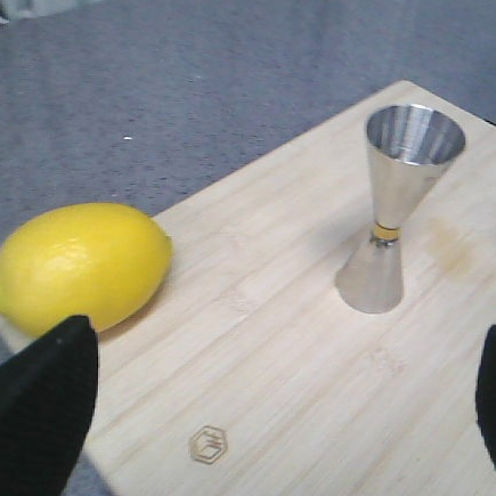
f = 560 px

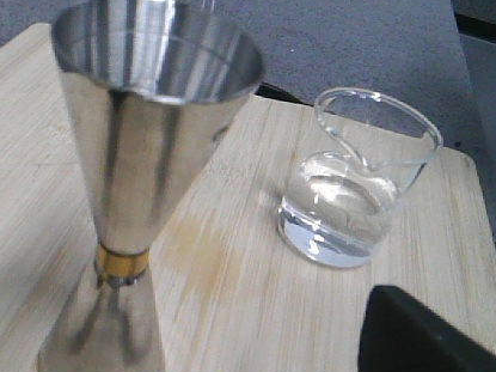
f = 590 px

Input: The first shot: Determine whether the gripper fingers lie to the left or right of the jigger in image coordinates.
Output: left
